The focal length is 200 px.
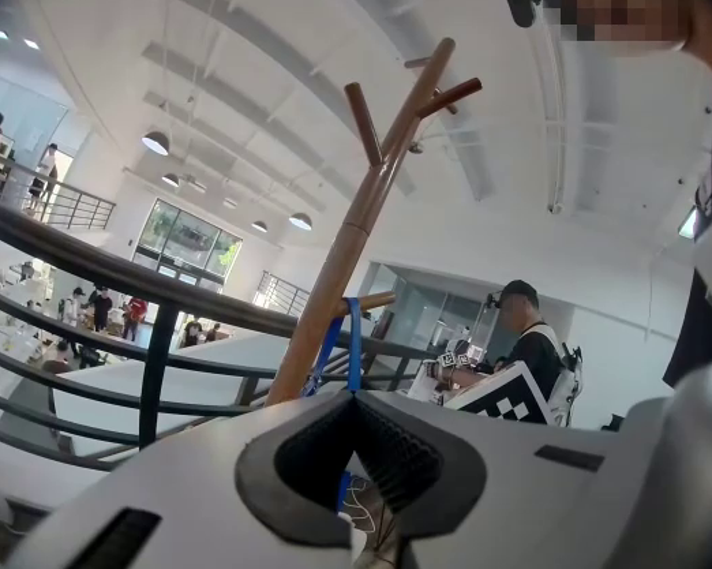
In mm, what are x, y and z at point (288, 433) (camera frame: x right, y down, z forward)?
(-23, 52, 60)

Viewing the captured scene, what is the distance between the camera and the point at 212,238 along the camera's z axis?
5.18 m

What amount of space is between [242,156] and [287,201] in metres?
1.70

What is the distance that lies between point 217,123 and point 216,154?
985mm

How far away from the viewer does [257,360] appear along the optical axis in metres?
2.13

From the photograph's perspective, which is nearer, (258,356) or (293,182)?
(258,356)

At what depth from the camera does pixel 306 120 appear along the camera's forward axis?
3014mm

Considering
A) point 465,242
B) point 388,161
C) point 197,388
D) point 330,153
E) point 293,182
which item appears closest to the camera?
point 388,161

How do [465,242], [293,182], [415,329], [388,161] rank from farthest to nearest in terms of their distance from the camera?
1. [415,329]
2. [293,182]
3. [465,242]
4. [388,161]

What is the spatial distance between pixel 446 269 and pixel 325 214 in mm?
3601

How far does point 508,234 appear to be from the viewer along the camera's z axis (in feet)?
9.08

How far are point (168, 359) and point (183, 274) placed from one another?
619.9 cm

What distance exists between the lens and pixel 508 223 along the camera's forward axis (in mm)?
2797

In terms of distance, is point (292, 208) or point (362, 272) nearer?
point (362, 272)

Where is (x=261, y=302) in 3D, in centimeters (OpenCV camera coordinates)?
(-291.6, 53.7, 598.4)

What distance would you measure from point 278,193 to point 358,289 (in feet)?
11.01

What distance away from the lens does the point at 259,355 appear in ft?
7.08

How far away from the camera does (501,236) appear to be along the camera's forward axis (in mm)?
2827

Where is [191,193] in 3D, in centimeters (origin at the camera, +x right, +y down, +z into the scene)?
(-433.7, -245.9, 435.6)

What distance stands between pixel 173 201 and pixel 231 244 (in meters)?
2.05

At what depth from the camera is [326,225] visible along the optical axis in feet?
17.75

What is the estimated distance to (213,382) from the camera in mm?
1865
